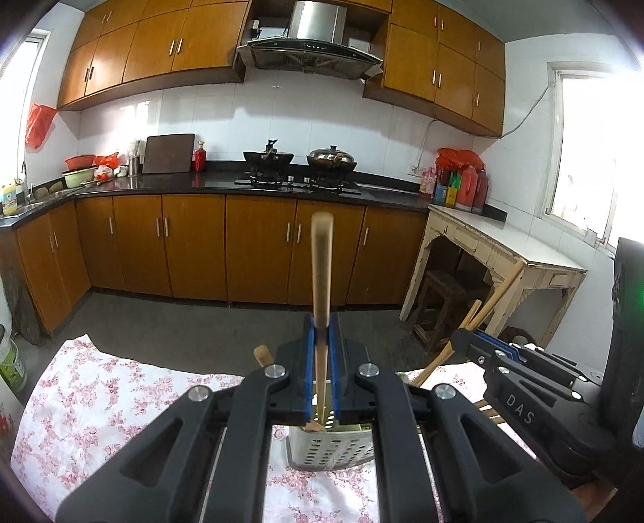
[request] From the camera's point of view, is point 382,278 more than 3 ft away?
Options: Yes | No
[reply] Yes
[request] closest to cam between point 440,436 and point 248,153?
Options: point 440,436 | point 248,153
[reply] point 440,436
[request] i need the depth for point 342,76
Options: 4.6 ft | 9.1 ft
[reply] 4.6 ft
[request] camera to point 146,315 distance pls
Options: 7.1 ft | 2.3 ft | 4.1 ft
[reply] 4.1 ft
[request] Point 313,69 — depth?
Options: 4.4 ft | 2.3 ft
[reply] 4.4 ft
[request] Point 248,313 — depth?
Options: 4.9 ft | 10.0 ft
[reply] 4.9 ft
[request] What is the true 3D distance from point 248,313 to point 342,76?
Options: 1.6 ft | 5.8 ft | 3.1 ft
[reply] 5.8 ft
